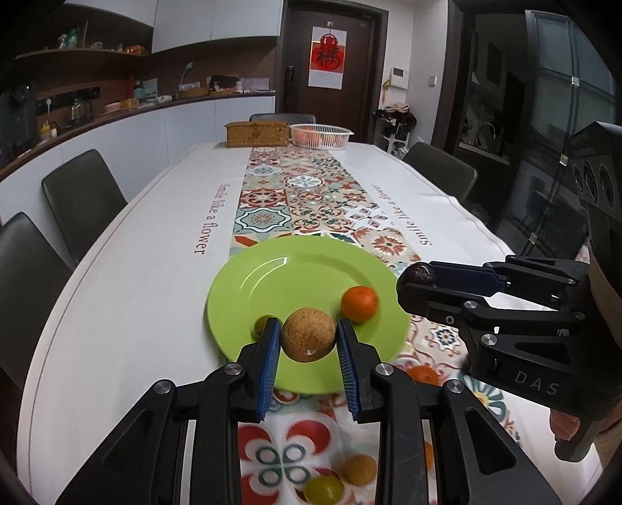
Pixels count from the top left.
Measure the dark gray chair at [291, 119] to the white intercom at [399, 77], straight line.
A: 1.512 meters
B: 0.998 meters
A

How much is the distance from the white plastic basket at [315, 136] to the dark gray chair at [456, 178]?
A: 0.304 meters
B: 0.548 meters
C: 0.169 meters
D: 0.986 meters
B

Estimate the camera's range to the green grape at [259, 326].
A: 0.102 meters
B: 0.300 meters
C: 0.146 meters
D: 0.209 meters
D

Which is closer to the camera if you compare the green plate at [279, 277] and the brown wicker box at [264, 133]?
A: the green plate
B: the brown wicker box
A

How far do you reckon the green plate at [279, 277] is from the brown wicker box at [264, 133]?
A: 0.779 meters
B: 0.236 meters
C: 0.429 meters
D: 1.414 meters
A

